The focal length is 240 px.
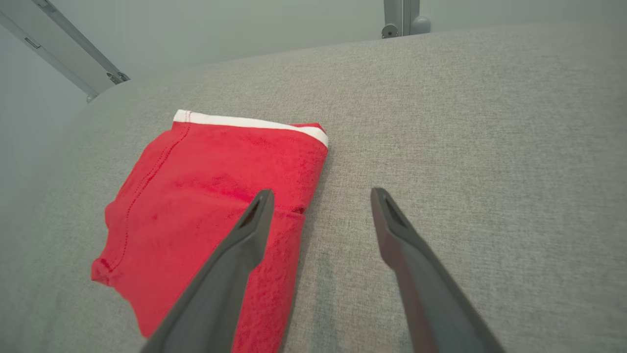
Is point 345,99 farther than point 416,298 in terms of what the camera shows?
Yes

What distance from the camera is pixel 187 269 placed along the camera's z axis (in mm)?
153

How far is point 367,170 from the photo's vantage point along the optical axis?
19.3 centimetres

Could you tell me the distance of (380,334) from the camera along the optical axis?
0.457ft

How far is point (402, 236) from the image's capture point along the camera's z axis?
0.264 feet

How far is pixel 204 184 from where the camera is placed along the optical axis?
17.8 centimetres

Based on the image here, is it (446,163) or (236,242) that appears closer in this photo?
(236,242)

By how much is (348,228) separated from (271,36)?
2.049ft

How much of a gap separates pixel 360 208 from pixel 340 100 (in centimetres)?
12.1

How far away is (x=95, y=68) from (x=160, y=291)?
1.138 meters

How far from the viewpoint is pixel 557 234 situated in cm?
13.8

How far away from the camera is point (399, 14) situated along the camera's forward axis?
1.700 feet

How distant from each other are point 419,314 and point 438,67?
249mm

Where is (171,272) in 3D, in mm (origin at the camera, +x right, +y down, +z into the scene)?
(-93, 63, 156)

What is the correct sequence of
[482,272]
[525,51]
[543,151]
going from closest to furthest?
[482,272] → [543,151] → [525,51]

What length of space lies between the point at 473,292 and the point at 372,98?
17.6 cm

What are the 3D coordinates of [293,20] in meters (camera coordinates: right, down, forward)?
(-0.051, -0.376, 0.582)

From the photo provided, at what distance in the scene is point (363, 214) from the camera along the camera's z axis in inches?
6.92

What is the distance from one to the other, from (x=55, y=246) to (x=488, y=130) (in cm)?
45.4

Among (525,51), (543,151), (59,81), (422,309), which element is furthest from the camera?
(59,81)

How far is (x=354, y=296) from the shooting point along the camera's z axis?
0.499 ft

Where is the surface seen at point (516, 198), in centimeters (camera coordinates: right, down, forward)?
(13.1, 1.5, 15.4)
